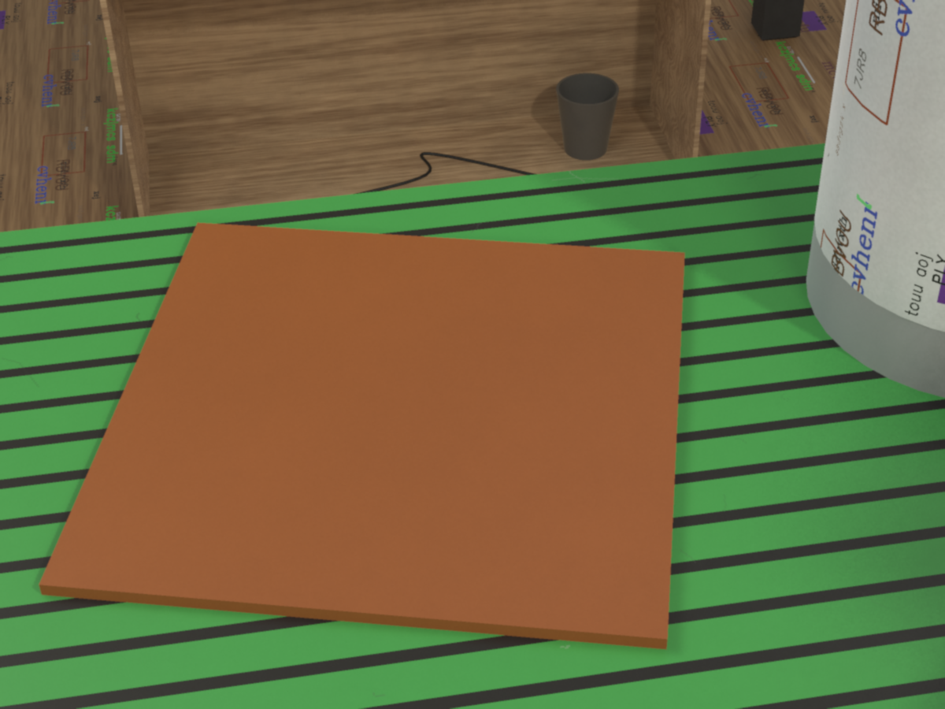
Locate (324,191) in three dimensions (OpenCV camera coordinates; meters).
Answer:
(-0.168, -0.186, 1.851)

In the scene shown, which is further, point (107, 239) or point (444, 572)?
point (107, 239)

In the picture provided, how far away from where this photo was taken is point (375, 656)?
25.7cm

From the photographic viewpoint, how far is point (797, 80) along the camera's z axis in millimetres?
2031

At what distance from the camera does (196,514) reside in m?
0.279

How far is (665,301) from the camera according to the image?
32.1cm

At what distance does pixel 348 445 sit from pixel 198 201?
1.586m

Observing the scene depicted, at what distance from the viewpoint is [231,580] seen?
0.267 meters

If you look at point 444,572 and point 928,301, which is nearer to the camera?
point 444,572

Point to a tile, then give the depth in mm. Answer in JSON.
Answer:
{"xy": [395, 438], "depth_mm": 292}

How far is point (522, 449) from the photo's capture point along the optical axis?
11.40 inches

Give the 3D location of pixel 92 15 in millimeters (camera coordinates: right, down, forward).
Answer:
(-512, -457, 2191)

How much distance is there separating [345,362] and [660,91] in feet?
5.450

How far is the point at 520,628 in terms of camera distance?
0.259 meters

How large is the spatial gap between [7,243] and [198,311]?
2.06 inches

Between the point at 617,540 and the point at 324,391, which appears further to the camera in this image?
the point at 324,391

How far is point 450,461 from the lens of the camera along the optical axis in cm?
28.8

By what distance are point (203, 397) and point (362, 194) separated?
74mm
